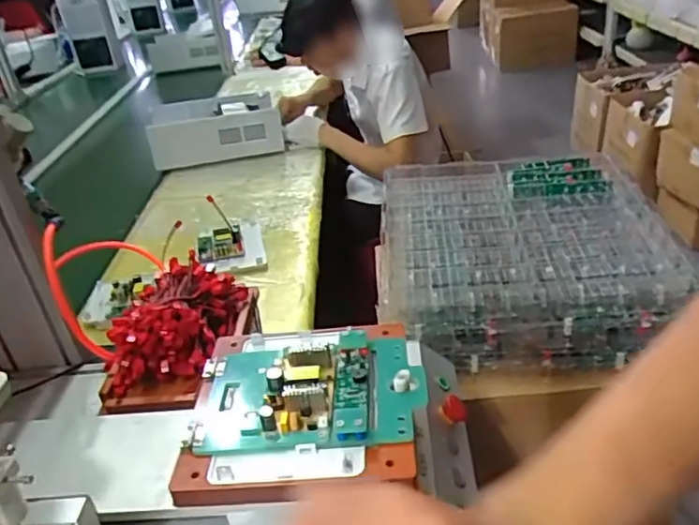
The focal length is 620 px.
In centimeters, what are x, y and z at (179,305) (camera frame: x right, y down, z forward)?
(-19.2, 4.8, 70.1)

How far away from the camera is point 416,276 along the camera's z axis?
78.6cm

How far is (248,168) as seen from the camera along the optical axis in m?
1.540

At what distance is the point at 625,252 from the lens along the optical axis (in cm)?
79.6

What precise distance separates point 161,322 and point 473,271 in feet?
1.284

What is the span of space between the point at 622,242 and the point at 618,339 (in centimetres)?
13.3

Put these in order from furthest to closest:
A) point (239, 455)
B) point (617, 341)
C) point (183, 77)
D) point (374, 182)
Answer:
1. point (183, 77)
2. point (374, 182)
3. point (617, 341)
4. point (239, 455)

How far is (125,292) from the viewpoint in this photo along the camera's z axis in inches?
42.18

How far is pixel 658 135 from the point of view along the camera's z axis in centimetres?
245.1

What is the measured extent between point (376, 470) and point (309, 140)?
1274 mm

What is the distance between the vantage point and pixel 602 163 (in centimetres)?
98.5

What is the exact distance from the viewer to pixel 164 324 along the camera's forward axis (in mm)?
664

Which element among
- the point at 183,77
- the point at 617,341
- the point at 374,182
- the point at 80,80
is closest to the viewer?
the point at 617,341

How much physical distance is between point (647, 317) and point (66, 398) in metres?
0.674

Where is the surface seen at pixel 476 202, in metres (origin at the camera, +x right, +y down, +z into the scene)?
(0.197, -0.092, 0.962)

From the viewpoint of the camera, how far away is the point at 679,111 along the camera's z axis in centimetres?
234.1

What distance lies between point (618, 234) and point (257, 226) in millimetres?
707

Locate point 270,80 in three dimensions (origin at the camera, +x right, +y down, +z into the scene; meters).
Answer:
(-0.278, -0.640, 2.185)

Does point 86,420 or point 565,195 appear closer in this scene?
point 86,420

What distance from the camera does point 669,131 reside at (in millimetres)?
2377

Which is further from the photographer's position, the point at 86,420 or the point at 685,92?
the point at 685,92

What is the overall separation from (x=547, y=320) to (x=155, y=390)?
47.3 cm

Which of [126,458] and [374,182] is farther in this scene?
[374,182]
